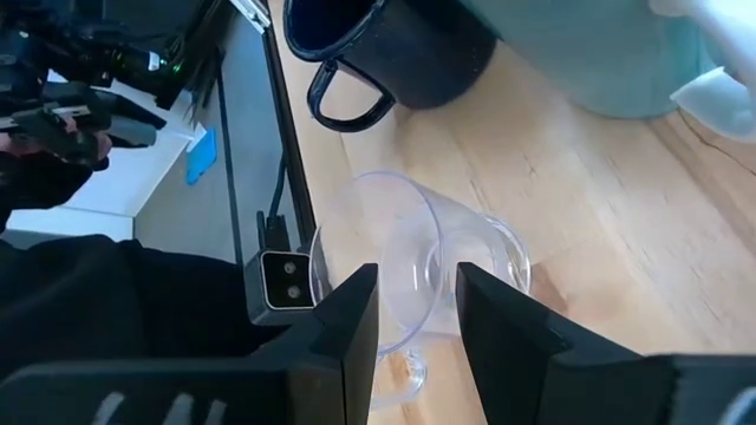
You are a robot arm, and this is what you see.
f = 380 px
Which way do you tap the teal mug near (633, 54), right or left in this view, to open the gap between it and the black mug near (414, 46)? Right
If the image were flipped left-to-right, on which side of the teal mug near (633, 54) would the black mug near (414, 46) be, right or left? Right
